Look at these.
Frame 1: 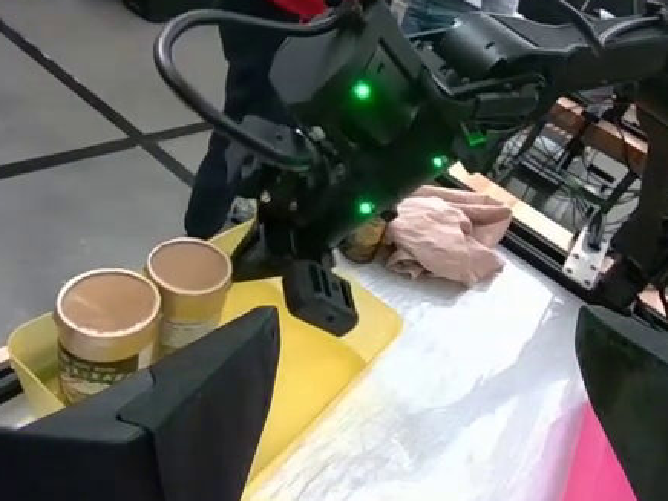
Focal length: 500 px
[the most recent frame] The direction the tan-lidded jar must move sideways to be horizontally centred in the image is right.
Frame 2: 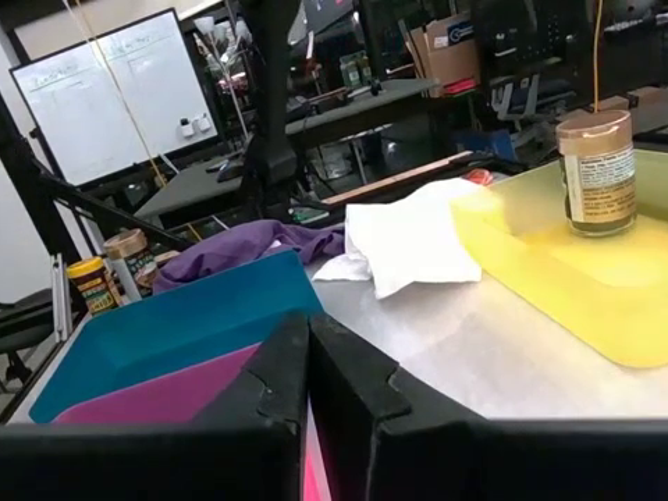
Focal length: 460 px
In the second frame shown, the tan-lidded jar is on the right.
